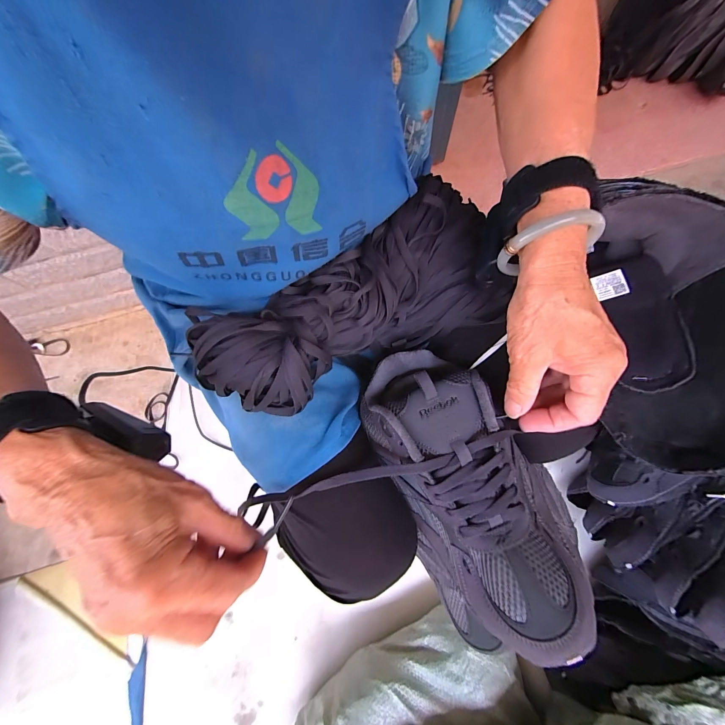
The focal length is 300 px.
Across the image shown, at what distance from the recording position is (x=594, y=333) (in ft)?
0.616

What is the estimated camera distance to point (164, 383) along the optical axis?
28.85 inches

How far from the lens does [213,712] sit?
0.570 meters

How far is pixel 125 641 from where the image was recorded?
1.993 feet

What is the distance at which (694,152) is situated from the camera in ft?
2.882

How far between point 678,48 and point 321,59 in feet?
4.320

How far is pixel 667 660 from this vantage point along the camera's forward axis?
0.481m

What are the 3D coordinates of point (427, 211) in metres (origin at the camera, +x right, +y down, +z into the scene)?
(0.065, -0.151, 0.304)

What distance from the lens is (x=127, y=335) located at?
2.507ft

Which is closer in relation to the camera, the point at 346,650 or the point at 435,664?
the point at 435,664

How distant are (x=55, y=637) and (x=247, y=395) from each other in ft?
2.779

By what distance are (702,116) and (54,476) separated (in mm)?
1595

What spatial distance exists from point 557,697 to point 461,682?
0.196 m

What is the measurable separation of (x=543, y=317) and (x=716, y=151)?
1.254m

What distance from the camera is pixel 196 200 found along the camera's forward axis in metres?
0.183

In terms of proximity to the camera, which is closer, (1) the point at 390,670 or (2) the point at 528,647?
(2) the point at 528,647

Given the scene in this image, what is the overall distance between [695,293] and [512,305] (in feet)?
0.697

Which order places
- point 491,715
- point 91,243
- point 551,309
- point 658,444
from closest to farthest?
point 551,309 → point 658,444 → point 491,715 → point 91,243

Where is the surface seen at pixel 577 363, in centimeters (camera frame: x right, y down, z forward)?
(13.7, 0.0, 19.4)

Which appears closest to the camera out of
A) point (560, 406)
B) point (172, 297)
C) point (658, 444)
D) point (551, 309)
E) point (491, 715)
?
point (551, 309)

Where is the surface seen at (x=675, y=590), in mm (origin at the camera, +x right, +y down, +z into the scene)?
(445, 324, 433)

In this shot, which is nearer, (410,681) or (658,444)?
(658,444)

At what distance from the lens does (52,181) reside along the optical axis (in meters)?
0.174
